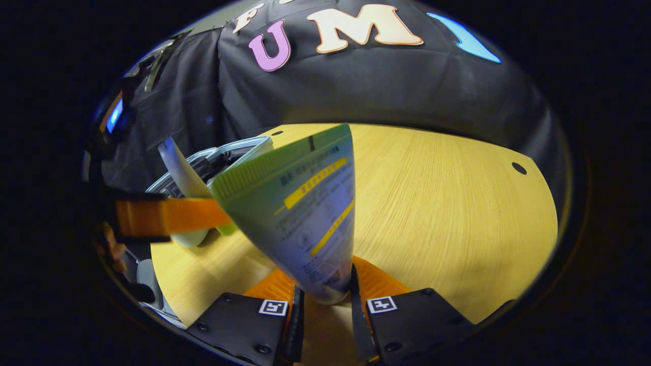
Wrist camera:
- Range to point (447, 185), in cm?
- 21.8 cm
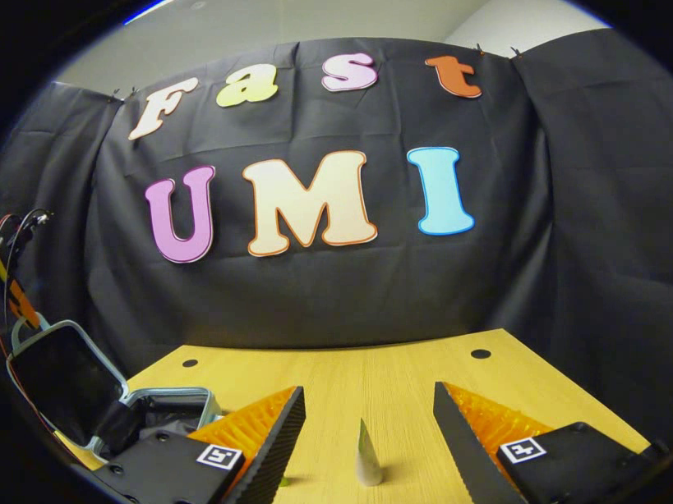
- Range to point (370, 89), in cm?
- 75.8 cm
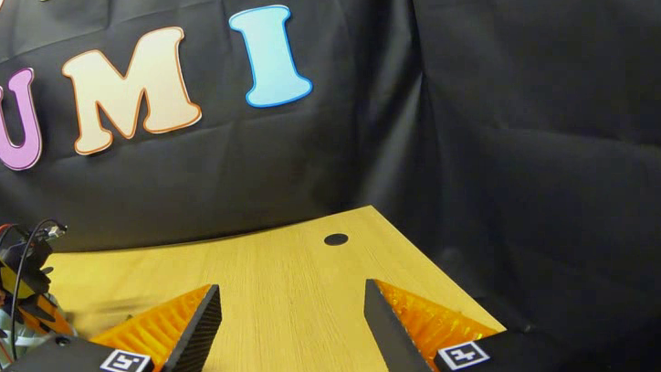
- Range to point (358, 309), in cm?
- 44.0 cm
